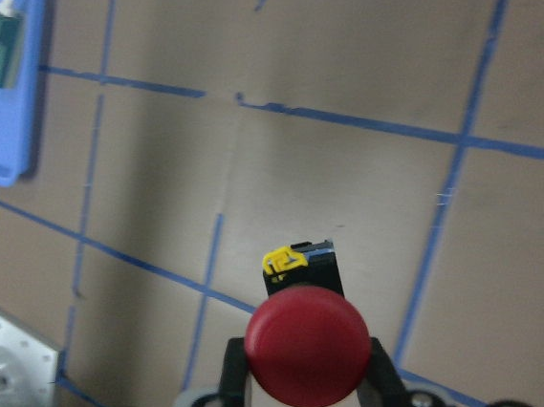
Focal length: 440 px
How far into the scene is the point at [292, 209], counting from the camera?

19.6 inches

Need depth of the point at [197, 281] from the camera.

22.5 inches

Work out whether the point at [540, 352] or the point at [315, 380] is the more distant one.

the point at [540, 352]

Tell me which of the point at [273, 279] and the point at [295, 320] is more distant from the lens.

the point at [273, 279]

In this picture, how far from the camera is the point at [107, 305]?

25.9 inches

